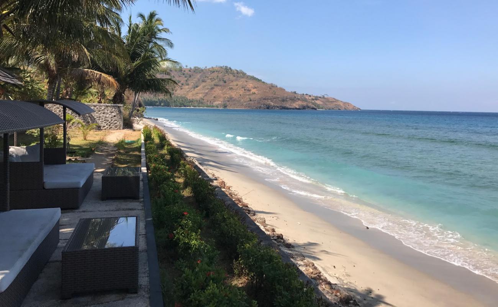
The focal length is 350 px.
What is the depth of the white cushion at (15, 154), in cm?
593.4
